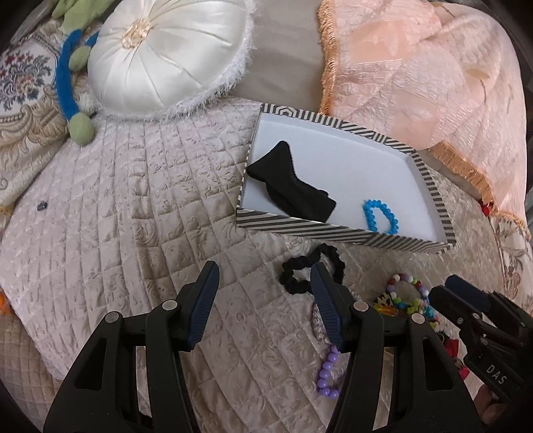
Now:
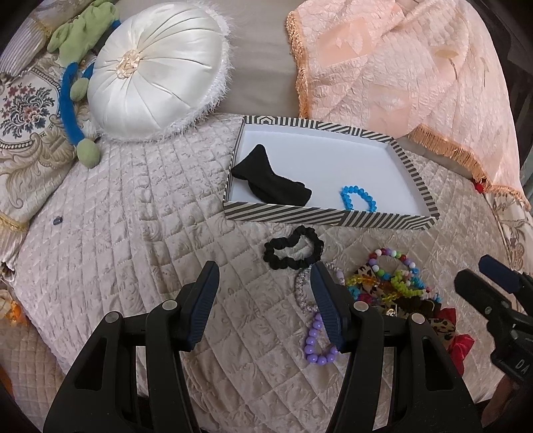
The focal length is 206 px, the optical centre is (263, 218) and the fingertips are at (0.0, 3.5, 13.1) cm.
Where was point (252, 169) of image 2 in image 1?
[272, 169]
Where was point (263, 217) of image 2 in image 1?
[280, 229]
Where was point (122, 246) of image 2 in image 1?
[110, 247]
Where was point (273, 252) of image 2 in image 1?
[291, 274]
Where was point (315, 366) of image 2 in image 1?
[325, 398]
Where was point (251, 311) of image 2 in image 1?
[263, 340]
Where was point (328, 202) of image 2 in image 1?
[351, 216]
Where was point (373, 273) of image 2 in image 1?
[391, 302]
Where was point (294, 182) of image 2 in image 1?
[318, 190]
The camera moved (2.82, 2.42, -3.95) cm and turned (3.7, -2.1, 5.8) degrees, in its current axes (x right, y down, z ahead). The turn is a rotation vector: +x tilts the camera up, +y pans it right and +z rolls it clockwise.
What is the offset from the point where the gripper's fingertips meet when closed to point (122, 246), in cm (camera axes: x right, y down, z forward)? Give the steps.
In image 1: (110, 247)
Lens distortion: too large to triangulate
Depth by eye ≈ 22.1 cm
Right of the camera ≈ -18.5 cm
Down from the camera ≈ 3.7 cm
Offset = (right, down, depth) - fingertips = (-18.5, 3.7, 22.1) - (0.0, 3.5, 13.1) = (-18.5, 0.2, 9.0) cm
Would closing now pinch that exact spot? no
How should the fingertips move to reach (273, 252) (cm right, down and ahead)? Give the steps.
In image 1: (291, 274)
Lens distortion: small
Corrected for the turn = (291, 274) rotated by (-3.7, 2.1, -5.8) degrees = (306, 285)
Parallax in x = 306 - 273 = 33 px
Pixels from centre = 306 - 263 = 43 px
Depth = (focal length × move right - pixels from centre × move ahead) / parallax = (206 × 2.82 - 43 × (-3.95)) / 33 = (580.92 - (-169.85)) / 33 = 750.77 / 33 = 22.8 cm
Right of the camera = (x - centre x) × depth / focal length = (273 - 263) × 22.8 / 206 = 1.1 cm
Down from the camera = (y - centre y) × depth / focal length = (252 - 218) × 22.8 / 206 = 3.8 cm
Offset = (right, down, depth) - fingertips = (1.1, 3.8, 22.8) - (0.0, 3.5, 13.1) = (1.1, 0.3, 9.7) cm
Would closing now pinch that exact spot? no
